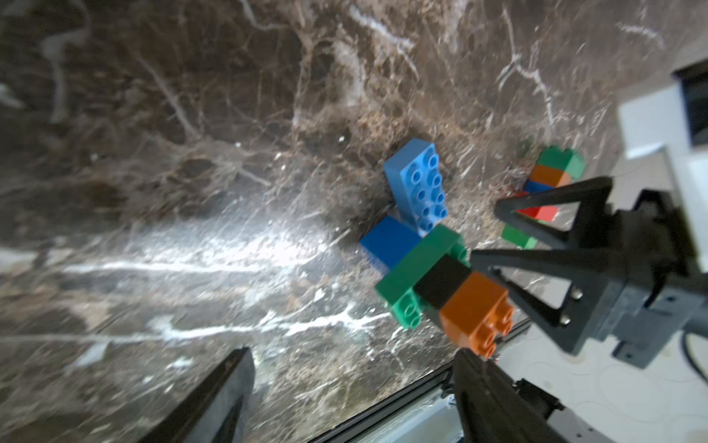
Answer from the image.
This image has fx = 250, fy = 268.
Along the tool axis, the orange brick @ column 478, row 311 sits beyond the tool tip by 32 millimeters.
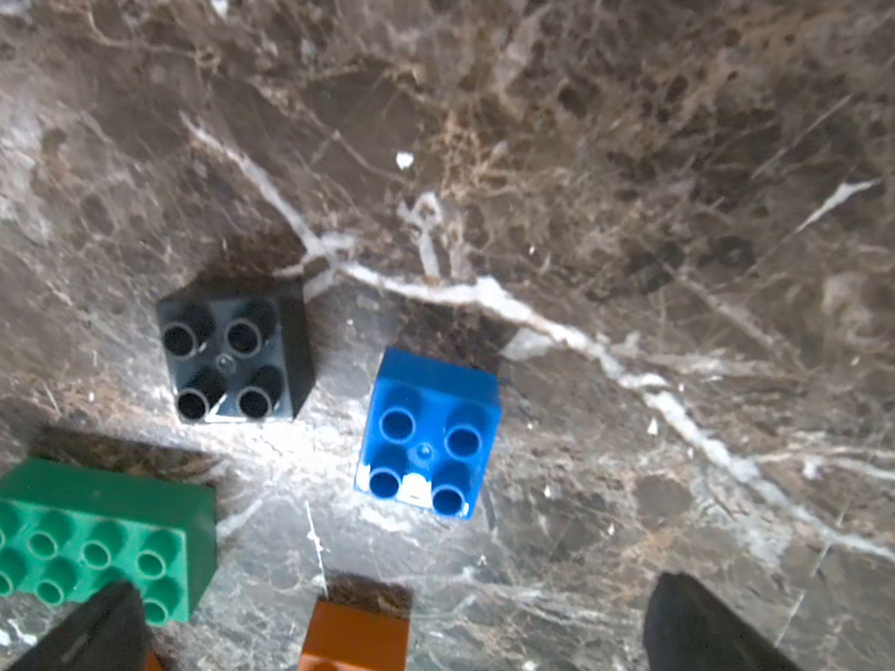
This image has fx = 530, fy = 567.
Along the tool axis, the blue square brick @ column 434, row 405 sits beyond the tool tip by 43 millimeters.
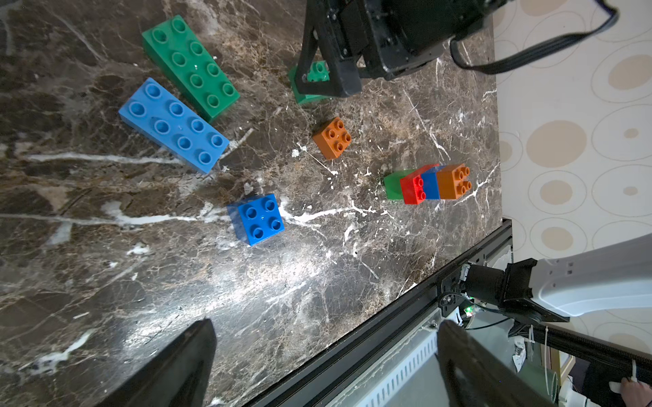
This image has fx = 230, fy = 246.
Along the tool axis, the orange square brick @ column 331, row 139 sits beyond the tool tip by 192 millimeters.
